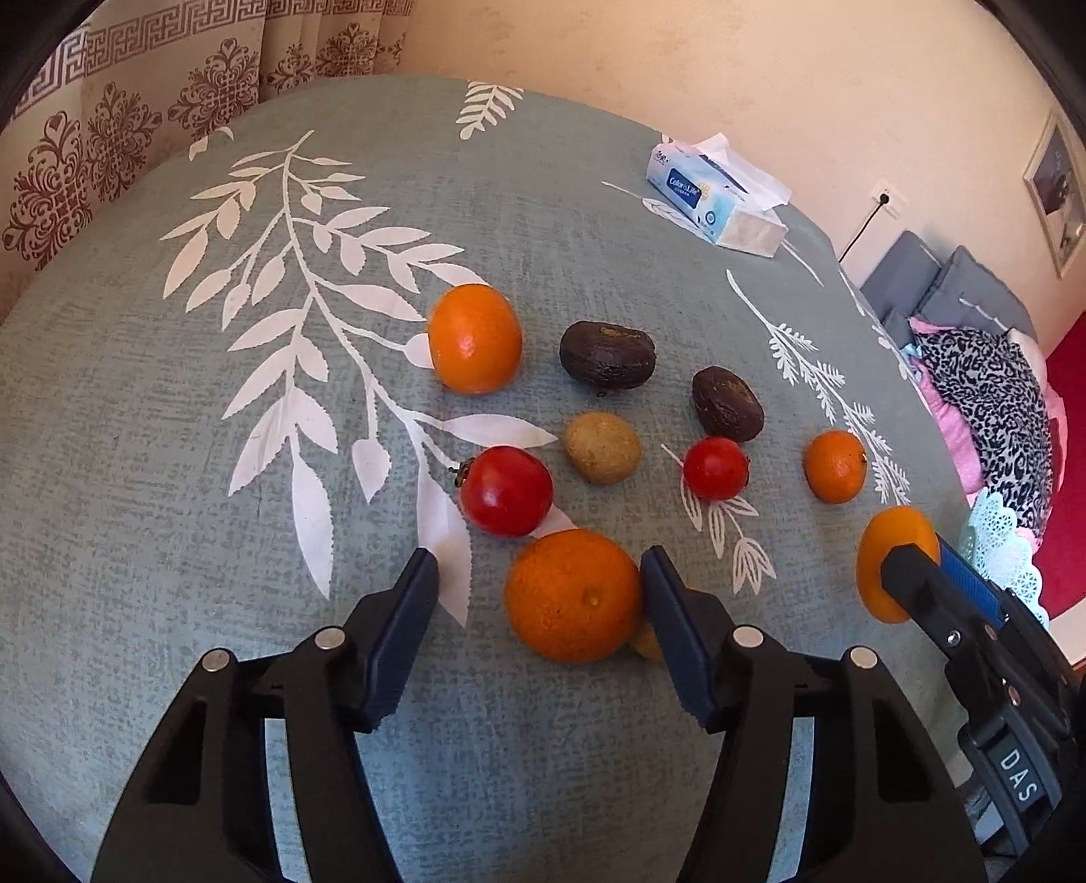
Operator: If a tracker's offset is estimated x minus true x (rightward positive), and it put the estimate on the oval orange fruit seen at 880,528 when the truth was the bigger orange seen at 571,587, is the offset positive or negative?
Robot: Positive.
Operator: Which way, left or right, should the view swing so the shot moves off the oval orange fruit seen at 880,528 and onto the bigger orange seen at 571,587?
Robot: Left.
